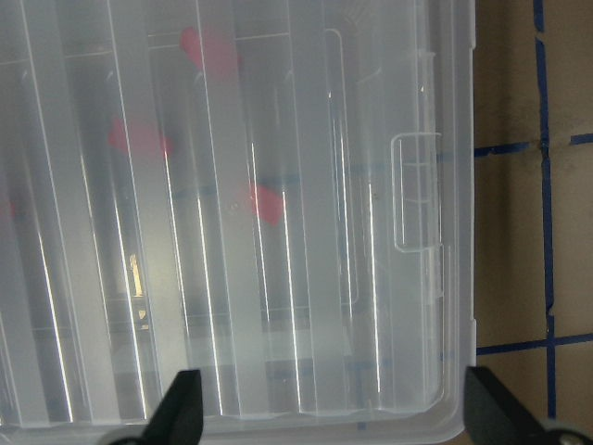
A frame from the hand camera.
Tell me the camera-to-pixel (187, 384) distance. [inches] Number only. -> 5.2
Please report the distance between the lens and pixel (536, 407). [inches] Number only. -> 21.0
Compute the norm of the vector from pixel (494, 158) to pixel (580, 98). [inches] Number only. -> 4.4
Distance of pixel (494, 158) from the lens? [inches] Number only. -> 19.0
